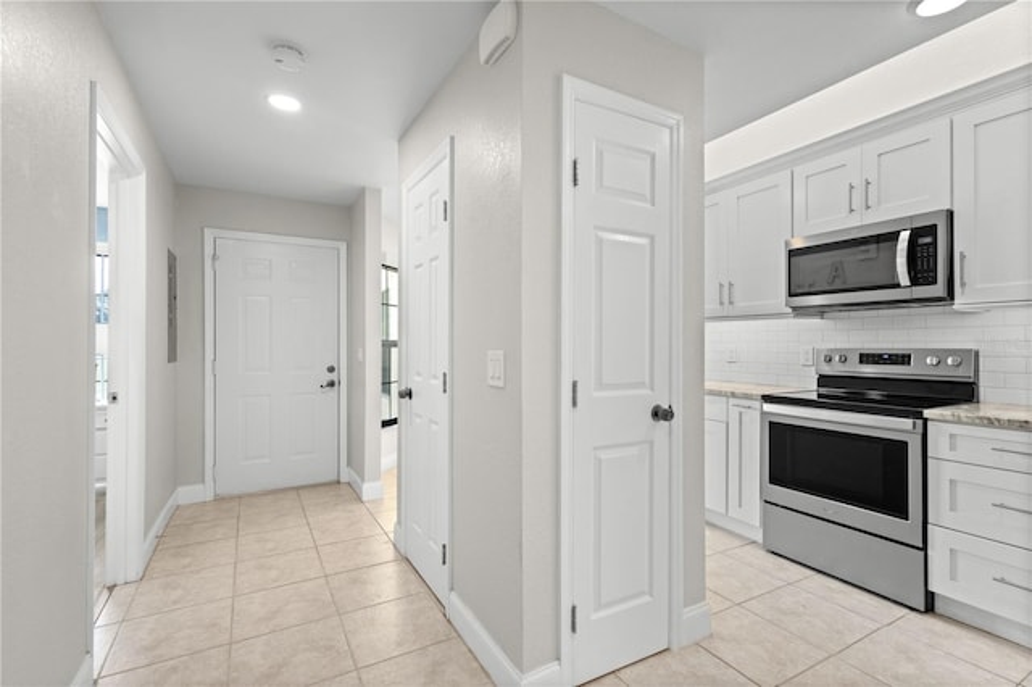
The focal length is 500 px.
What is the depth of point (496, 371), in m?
1.874
